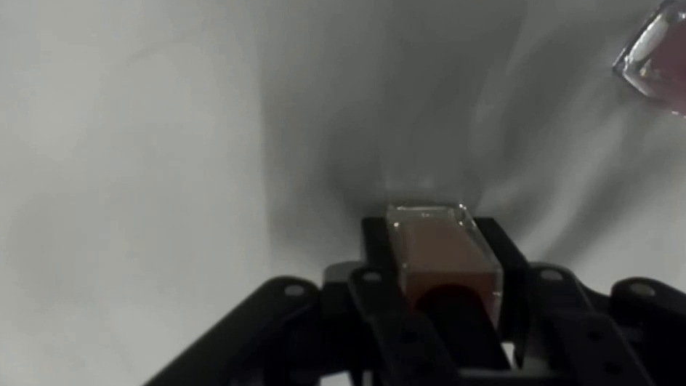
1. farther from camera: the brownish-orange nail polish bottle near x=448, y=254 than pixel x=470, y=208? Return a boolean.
False
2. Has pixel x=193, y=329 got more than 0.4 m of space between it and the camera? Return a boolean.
False
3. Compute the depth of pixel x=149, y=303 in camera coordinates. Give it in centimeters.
19.4
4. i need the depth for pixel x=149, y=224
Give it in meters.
0.182
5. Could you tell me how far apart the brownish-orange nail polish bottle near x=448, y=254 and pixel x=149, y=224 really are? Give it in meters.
0.102
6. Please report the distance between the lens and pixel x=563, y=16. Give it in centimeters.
15.5
